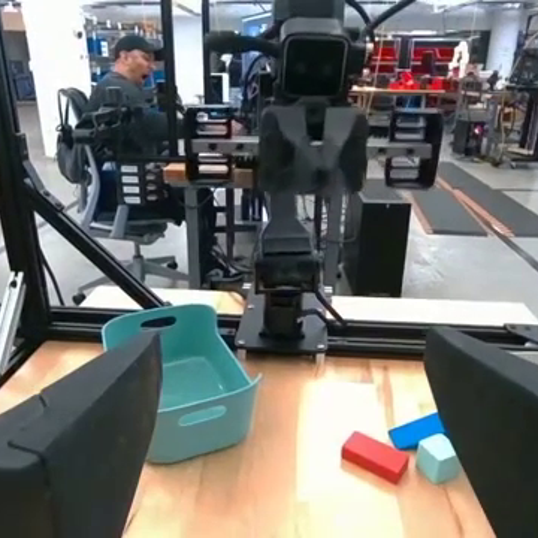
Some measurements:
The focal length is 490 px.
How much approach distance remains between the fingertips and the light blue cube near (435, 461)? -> 26.7 cm in the pointing direction.
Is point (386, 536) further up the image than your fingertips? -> No.
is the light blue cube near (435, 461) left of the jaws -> No.
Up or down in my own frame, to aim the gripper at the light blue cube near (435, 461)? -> Move down.
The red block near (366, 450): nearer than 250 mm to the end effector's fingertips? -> No.
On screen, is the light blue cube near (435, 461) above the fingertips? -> No.
